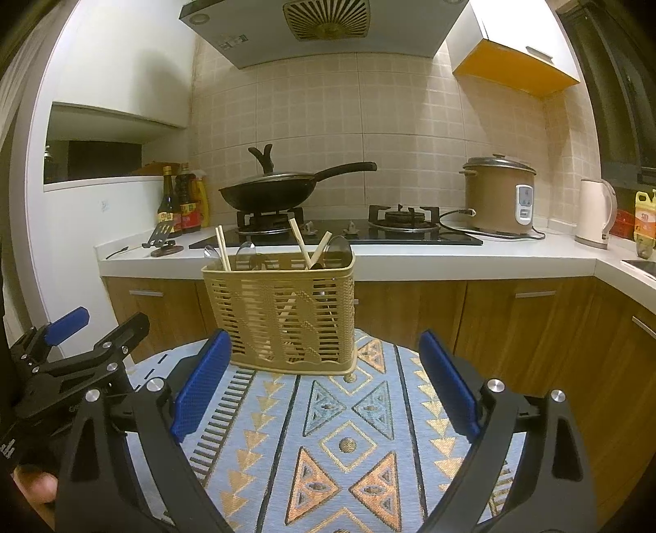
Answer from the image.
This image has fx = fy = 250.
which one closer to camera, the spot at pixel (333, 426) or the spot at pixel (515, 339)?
the spot at pixel (333, 426)
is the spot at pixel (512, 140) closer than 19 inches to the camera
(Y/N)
N
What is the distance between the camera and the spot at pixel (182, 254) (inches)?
about 20.8 inches
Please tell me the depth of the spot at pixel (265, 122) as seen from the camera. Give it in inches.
about 37.3 inches
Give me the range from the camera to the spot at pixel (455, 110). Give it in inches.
about 32.9 inches
